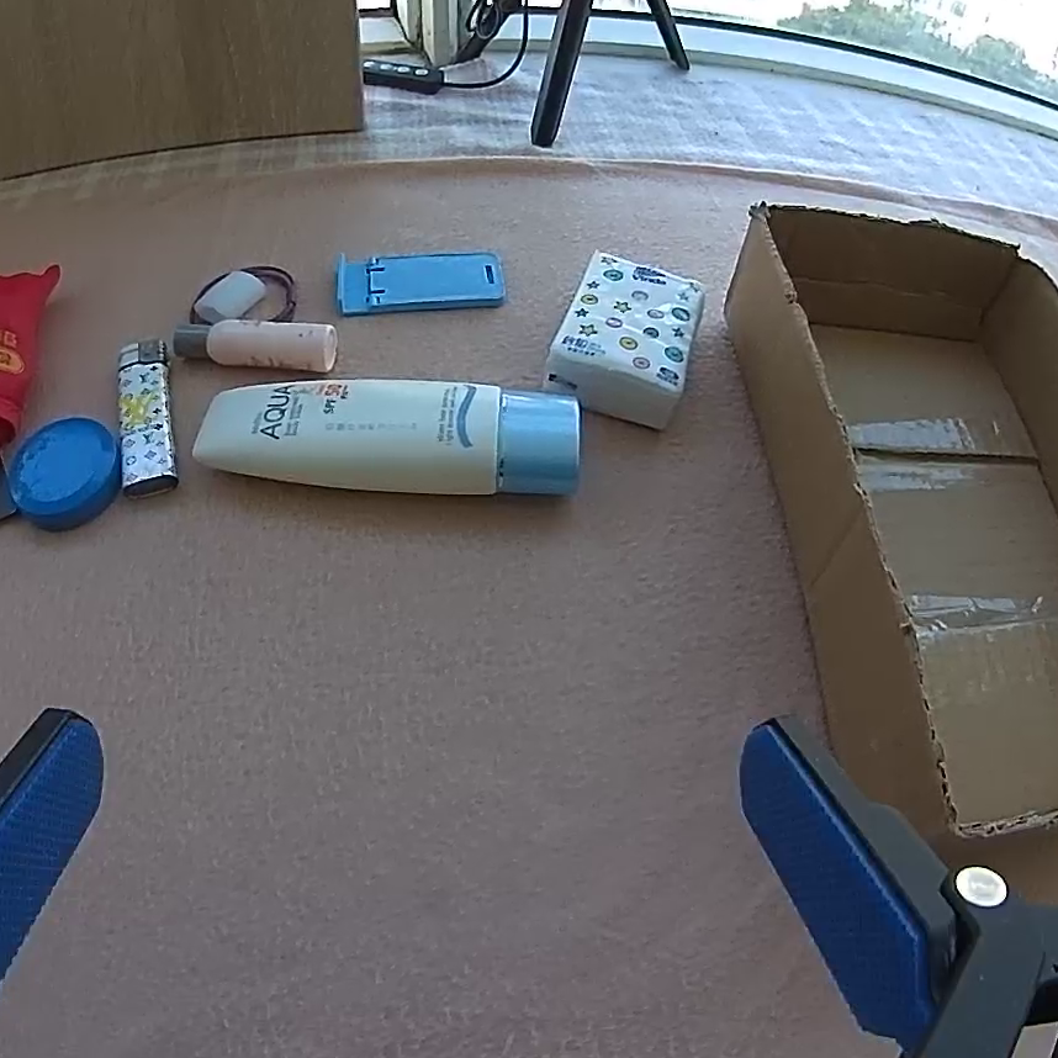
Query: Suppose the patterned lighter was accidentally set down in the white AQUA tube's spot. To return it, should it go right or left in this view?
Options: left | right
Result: left
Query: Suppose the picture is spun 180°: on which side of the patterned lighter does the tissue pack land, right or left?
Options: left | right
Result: left
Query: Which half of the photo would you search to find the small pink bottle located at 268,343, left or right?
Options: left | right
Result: left
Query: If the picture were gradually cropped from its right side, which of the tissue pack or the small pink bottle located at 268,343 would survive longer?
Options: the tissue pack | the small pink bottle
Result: the small pink bottle
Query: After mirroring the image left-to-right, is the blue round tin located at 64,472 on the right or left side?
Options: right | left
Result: right
